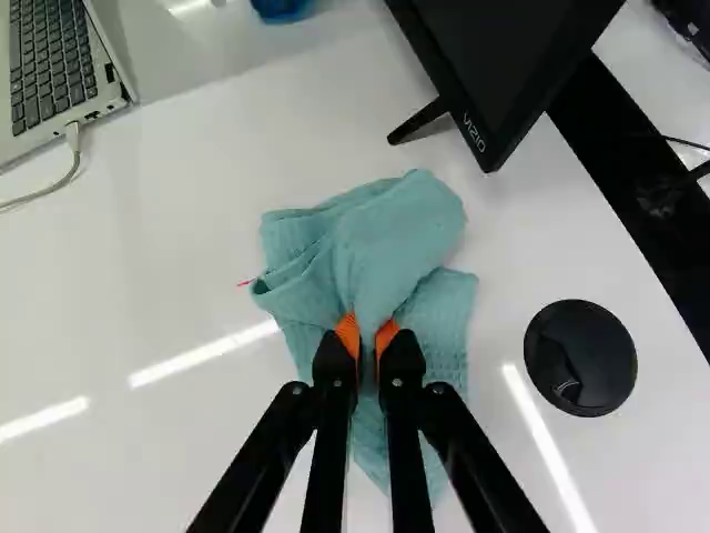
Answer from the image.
true width of the round black desk insert - 0.091 meters
deeper of the round black desk insert and the towel - the round black desk insert
the monitor camera depth - 0.141 meters
